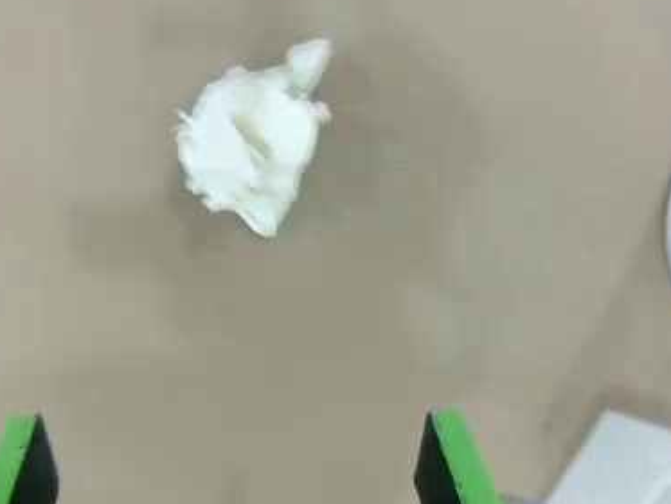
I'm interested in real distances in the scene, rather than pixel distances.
Give an estimate of the distance between pixel (475,420) and pixel (83,98). Tell me briefly. ~23.2 centimeters
Does pixel (531,74) lie farther from the camera than pixel (243,454)? Reply YES or NO. NO
What's the 3D distance pixel (569,200) to pixel (531,74)? Tell me briefly. Around 5.8 centimeters.
i need the depth for pixel (574,166)
Tell me briefly. Around 27.4 centimeters.
